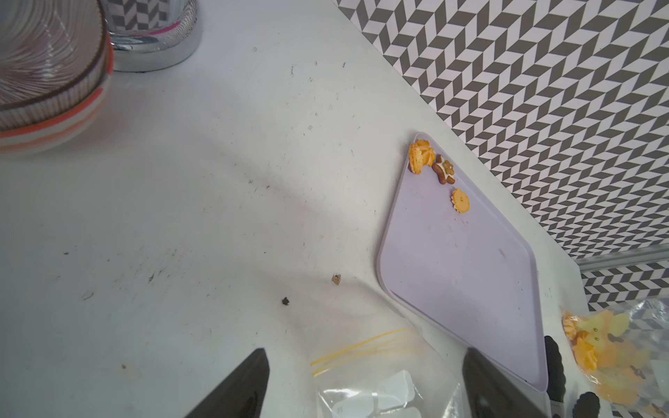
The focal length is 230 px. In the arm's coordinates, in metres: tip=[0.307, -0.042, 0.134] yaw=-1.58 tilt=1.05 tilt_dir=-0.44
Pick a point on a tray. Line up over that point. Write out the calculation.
Tray: at (452, 260)
Where the gripper would land: (262, 346)
Offset right in the picture ≈ 0.272 m
Offset up in the picture ≈ 0.109 m
Picture right, in the arm's axes = (cos(yaw), sin(yaw)) = (cos(-1.58), sin(-1.58)) = (-0.009, -1.000)
Picture up, in the arm's axes = (-sin(yaw), cos(yaw)) = (1.000, -0.009)
Move = offset right × picture right + offset up × picture up = 0.272 × (-0.009, -1.000) + 0.109 × (1.000, -0.009) = (0.107, -0.273) m
Goal = tip + move = (0.307, -0.042) + (0.107, -0.273) = (0.414, -0.315) m
Distance to move = √(0.107² + (-0.273)²) = 0.293 m
Lined up already (within 0.02 m)? 0.293 ≥ 0.02, so no
